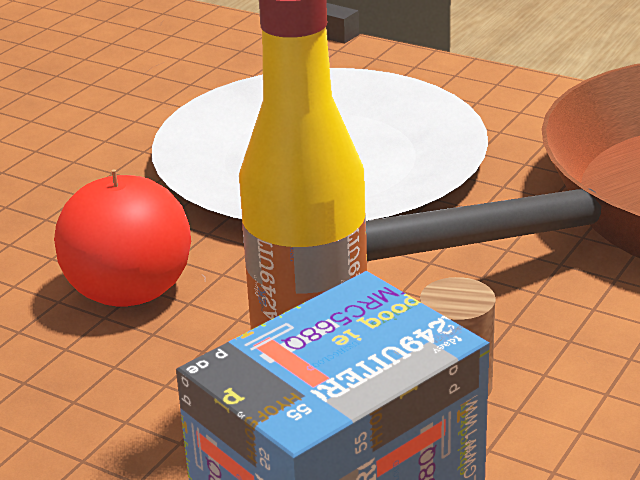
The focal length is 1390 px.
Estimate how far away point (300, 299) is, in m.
0.663
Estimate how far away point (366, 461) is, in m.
0.482
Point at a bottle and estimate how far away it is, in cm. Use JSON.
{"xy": [299, 171], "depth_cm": 63.2}
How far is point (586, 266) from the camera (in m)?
0.834
